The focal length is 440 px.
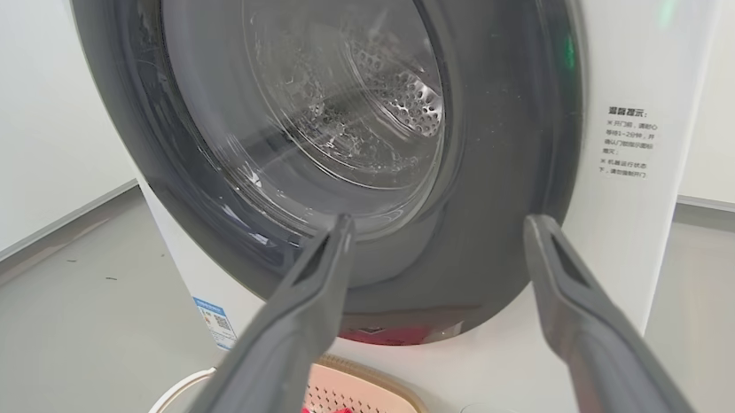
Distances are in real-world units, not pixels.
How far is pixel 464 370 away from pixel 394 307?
0.117 metres

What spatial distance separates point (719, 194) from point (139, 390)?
1080 mm

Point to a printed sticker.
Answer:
(629,138)

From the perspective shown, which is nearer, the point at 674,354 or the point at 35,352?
the point at 674,354

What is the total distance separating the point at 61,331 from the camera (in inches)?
34.57

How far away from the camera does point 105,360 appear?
2.565ft

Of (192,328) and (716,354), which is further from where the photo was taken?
(192,328)

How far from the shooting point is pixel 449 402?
1.484 ft

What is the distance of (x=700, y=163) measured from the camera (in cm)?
75.2

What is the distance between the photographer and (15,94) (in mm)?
1008

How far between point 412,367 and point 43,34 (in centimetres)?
106.9

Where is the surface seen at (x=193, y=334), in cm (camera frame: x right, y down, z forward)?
(-30.4, 22.7, 79.7)

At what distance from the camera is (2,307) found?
98.6 cm

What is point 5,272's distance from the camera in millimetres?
1128

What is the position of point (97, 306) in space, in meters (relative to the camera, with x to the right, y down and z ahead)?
(-0.542, 0.202, 0.930)

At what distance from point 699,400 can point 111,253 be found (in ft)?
4.018

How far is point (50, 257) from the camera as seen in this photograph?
1159 millimetres
